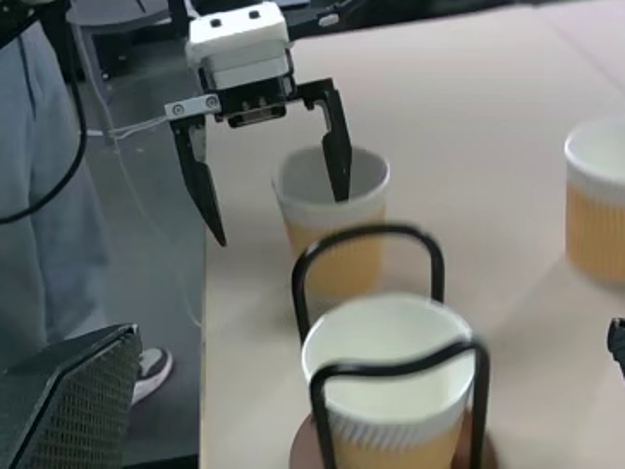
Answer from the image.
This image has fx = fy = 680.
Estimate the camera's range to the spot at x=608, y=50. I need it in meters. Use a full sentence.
The spot at x=608, y=50 has a depth from the camera of 0.713 meters.
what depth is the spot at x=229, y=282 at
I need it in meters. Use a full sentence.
The depth of the spot at x=229, y=282 is 0.471 meters.
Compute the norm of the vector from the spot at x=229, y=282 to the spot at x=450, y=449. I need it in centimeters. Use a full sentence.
As the crow flies, the spot at x=229, y=282 to the spot at x=450, y=449 is 23.0 centimeters.
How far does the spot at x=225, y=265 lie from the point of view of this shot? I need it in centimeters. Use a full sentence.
Relative to the camera, the spot at x=225, y=265 sits at a depth of 48.6 centimeters.
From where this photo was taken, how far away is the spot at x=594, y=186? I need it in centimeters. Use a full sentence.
The distance between the lens and the spot at x=594, y=186 is 40.3 centimeters.
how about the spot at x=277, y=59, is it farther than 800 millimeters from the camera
No
